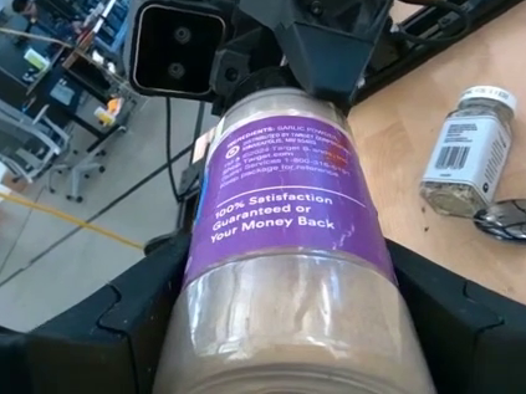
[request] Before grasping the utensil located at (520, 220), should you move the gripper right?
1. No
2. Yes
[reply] 2.
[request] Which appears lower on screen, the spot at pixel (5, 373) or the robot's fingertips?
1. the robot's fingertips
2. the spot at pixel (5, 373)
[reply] 2.
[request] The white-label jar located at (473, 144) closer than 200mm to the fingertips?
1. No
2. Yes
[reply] 1.
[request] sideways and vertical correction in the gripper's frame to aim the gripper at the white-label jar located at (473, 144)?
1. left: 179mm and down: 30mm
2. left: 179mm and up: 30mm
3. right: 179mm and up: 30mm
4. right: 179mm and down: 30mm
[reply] 4.
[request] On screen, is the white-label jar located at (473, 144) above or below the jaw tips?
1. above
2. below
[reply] 1.
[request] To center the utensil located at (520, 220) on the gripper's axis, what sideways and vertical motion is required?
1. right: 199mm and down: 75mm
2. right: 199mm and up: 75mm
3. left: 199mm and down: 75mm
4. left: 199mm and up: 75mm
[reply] 1.
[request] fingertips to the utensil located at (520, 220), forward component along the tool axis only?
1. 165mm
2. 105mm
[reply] 1.
